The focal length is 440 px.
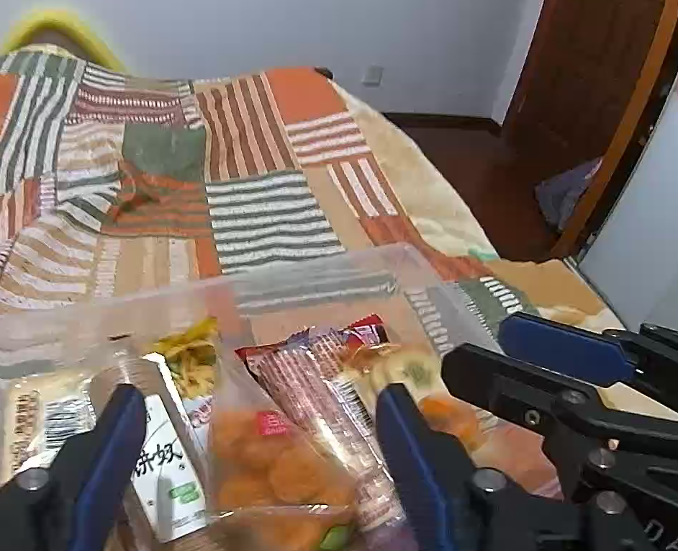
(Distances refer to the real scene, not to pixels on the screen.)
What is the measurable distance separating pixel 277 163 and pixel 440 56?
5.367ft

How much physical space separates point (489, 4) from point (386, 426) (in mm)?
2185

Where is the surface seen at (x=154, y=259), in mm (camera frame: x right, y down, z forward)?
(-169, -15, 383)

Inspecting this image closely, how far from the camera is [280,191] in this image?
510 millimetres

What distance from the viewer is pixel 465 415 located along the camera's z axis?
0.630ft

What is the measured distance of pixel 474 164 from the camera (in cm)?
192.6

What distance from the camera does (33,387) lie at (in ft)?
0.572

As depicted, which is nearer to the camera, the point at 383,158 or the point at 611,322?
the point at 611,322

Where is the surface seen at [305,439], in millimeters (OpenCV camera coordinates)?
(-12, 67, 172)

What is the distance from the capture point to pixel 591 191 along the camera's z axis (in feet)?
3.883

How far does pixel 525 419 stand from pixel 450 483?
0.044m

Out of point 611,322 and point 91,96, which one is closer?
point 611,322

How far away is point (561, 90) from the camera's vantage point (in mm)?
1785

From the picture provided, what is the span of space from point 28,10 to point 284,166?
1.160 metres

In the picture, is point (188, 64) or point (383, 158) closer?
point (383, 158)

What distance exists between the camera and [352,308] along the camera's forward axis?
0.306 meters

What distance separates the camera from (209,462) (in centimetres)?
15.8
